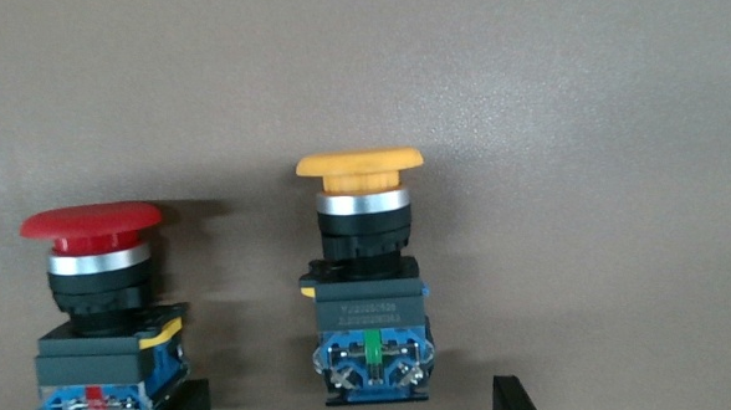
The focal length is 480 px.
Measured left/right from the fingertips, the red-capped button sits 75 mm left.
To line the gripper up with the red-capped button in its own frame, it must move 57 mm up.
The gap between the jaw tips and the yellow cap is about 75 mm.
